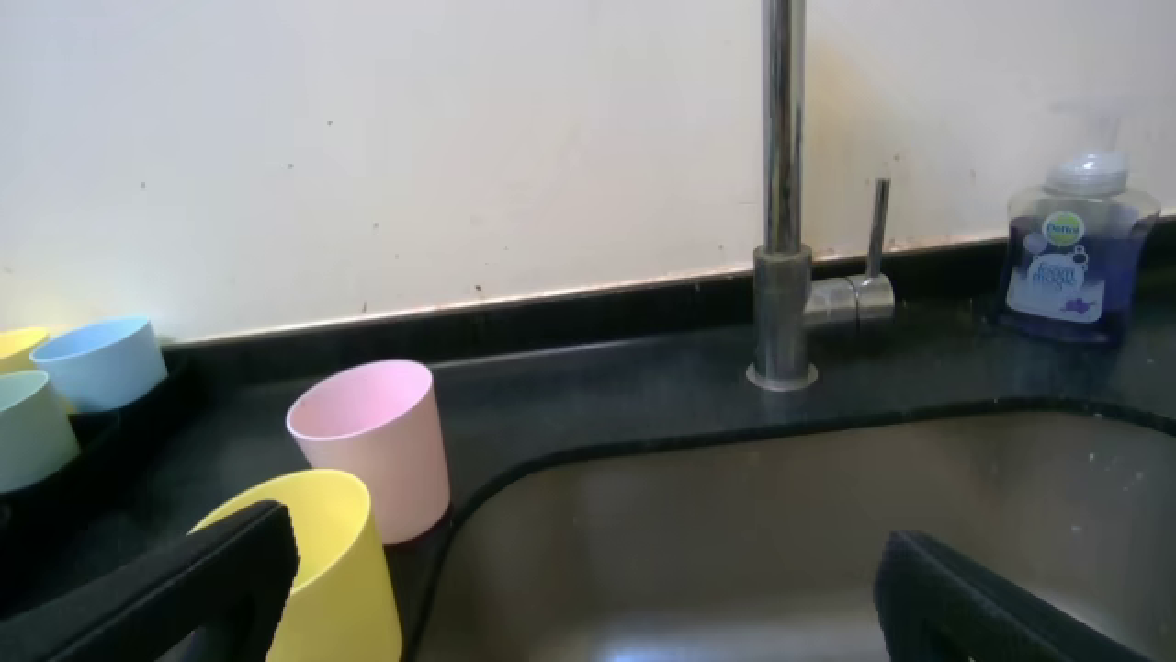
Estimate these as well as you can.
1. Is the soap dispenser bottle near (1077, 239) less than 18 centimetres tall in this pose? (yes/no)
yes
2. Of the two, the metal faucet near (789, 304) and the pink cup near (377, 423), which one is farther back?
metal faucet
